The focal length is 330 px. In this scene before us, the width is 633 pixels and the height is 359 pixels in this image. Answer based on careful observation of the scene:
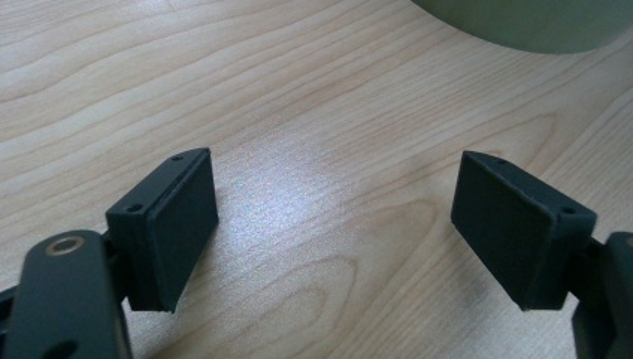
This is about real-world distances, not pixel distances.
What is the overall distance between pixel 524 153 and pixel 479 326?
7.4 centimetres

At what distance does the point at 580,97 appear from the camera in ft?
0.496

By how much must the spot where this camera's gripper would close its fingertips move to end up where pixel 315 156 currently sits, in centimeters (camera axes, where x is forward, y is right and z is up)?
(1.1, -0.5, 0.4)

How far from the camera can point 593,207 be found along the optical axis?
0.124 m

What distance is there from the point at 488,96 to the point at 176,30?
0.455 ft

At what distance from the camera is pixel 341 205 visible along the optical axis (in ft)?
0.364

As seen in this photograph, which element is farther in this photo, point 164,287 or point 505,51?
point 505,51

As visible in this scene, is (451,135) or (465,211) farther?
(451,135)

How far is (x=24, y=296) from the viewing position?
0.169ft

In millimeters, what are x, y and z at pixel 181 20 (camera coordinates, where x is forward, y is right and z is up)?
(140, -59, 69)

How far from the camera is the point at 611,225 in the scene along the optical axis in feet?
0.398

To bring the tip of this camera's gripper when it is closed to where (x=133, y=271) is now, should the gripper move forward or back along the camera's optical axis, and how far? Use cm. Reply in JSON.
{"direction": "back", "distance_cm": 4.4}

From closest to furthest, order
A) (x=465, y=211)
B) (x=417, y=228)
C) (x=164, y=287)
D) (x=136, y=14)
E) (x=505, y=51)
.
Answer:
(x=164, y=287)
(x=465, y=211)
(x=417, y=228)
(x=136, y=14)
(x=505, y=51)

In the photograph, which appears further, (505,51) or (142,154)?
(505,51)

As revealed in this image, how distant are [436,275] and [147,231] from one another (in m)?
0.086

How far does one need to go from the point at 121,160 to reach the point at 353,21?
0.117 meters

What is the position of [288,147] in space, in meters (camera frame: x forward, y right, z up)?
(0.119, -0.010, 0.012)

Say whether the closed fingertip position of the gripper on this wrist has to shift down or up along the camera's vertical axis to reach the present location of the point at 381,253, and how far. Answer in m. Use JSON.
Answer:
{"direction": "down", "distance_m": 0.029}

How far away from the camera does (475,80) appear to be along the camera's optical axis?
0.482ft

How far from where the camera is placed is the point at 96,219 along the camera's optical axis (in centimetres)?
9.8

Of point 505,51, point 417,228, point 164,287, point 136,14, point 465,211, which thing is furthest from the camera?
point 505,51

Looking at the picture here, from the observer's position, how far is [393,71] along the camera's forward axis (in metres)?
0.143

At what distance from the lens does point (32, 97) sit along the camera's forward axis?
0.114m

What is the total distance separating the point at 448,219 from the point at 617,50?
0.499 ft

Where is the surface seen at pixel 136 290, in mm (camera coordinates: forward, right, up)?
(65, -37, -23)

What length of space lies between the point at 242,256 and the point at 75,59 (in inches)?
4.00

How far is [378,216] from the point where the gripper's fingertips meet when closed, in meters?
0.024
